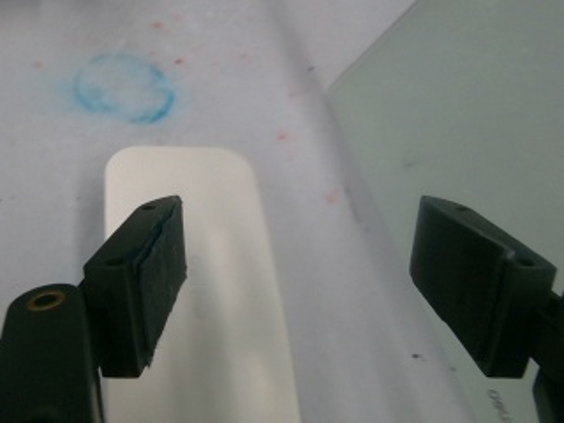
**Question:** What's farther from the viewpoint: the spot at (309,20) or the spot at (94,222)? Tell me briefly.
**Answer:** The spot at (309,20), I'd say.

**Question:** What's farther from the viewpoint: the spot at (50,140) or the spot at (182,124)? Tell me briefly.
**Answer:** The spot at (182,124), I'd say.

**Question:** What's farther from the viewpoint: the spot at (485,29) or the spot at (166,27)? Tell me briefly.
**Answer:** The spot at (166,27), I'd say.

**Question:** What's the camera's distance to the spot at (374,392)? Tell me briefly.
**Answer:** It's 0.168 meters away.

